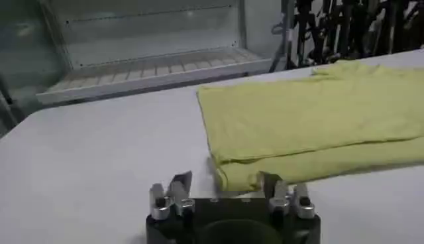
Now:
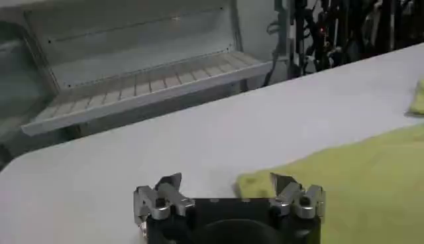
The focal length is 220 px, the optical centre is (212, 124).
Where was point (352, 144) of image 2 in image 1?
[316, 116]
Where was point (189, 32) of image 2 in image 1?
[198, 25]
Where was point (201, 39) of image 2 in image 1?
[209, 33]
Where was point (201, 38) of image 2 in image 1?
[209, 32]
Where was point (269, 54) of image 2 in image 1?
[272, 54]
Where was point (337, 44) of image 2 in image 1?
[337, 51]
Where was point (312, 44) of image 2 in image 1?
[314, 48]
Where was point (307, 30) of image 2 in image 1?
[308, 32]
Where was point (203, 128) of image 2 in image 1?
[197, 100]
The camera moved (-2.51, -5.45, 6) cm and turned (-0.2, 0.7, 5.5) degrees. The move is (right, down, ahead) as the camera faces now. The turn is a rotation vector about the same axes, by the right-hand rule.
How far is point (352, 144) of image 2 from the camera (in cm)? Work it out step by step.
Same point in image 1: (316, 116)
Lens distortion: small
With the camera's turn undone = (316, 116) rotated by (0.2, -0.7, -5.5) degrees = (311, 106)
Shift in x = 311 - 352 = -41 px
Pixels from centre = 311 - 212 = 99 px
Depth = (focal length * move right - pixels from centre * move ahead) / shift = (220 * (-2.51) - 99 * 6) / (-41) = (-552.2 - 594) / (-41) = -1146.2 / (-41) = 28.0 cm
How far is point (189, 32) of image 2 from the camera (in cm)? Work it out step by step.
Same point in image 1: (198, 25)
Lens distortion: small
With the camera's turn undone = (198, 25) rotated by (0.2, -0.7, -5.5) degrees = (186, 26)
Shift in y = 26 - 32 = -6 px, too small to triangulate
Depth ~ 107.6 cm
